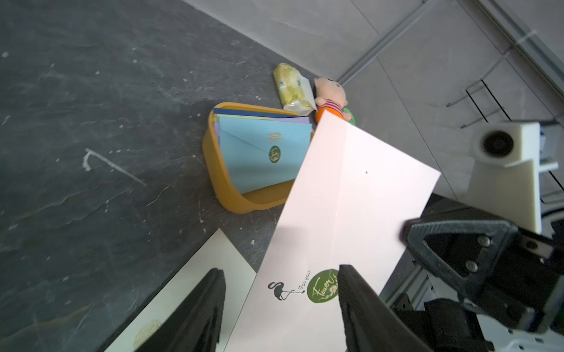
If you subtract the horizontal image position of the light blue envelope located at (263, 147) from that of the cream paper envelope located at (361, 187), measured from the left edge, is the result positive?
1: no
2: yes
2
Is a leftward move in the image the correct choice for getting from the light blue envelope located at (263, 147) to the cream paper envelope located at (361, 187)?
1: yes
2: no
2
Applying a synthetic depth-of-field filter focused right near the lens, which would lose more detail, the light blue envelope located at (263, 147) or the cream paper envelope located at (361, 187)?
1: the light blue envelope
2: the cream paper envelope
1
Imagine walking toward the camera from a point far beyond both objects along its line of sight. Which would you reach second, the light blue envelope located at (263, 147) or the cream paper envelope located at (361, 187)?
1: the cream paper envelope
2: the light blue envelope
1
